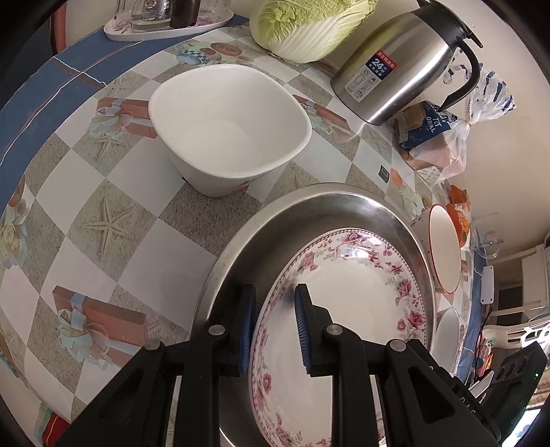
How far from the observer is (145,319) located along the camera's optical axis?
0.12 m

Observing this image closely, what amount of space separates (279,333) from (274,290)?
1.35 inches

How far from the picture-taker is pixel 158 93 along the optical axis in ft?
0.34

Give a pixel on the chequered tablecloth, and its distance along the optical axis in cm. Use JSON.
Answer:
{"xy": [102, 213], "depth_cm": 12.7}

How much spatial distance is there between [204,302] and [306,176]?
0.16m

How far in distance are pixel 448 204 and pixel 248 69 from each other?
41.5cm

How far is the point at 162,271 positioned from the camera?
0.456 feet

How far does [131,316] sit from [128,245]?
5.3cm

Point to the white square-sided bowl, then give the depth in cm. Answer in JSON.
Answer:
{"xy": [230, 127], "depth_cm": 18.8}

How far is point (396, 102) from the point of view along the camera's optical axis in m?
0.24

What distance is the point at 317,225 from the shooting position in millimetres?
129

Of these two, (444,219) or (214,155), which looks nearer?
(214,155)

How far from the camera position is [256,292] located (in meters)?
0.11

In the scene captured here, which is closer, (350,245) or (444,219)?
(350,245)

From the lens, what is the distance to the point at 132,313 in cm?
12.2

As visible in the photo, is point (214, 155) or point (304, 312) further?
point (214, 155)

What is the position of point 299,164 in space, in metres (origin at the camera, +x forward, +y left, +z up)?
(0.210, -0.026, 0.074)

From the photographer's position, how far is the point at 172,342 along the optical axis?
0.422 feet

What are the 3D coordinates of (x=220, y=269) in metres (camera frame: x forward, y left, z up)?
(0.096, 0.025, -0.015)
